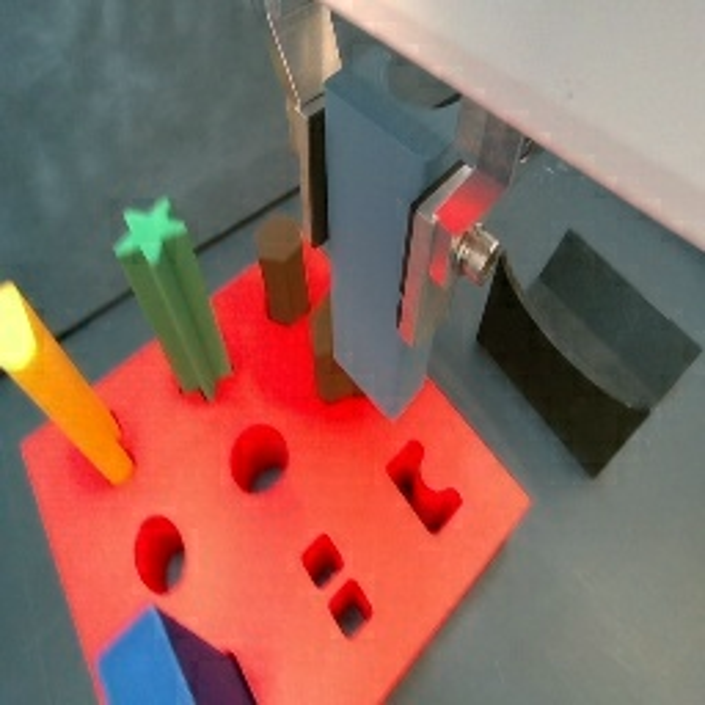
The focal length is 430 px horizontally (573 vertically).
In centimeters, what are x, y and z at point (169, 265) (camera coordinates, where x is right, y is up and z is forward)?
(-8.9, 3.4, 21.9)

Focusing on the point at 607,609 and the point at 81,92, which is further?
the point at 81,92

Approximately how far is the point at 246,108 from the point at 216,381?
228mm

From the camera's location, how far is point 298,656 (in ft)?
0.724

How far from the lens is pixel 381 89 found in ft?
0.406

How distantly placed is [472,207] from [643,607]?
0.272m

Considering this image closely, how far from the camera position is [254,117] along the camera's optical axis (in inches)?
16.50

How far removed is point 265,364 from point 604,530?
9.75 inches

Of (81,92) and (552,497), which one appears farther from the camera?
(81,92)

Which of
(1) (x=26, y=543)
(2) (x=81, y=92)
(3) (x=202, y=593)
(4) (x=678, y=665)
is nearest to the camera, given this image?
(3) (x=202, y=593)

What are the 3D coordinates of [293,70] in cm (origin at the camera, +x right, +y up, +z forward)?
(-1.5, 6.1, 12.3)

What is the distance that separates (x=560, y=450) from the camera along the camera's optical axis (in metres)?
0.319

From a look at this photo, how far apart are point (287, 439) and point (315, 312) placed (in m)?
0.065

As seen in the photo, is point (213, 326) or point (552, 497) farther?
point (552, 497)

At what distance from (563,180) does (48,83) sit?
0.485 m

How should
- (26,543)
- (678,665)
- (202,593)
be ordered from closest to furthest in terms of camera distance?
1. (202,593)
2. (678,665)
3. (26,543)

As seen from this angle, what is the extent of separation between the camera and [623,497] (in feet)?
0.992

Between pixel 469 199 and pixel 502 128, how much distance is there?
0.61 inches

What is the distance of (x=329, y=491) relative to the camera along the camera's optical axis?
0.259 meters

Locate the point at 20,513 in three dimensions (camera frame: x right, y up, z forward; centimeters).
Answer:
(-23.5, -8.6, 31.0)

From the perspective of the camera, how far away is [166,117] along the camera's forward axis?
389 mm

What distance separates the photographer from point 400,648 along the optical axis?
221mm

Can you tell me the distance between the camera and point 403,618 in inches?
8.95
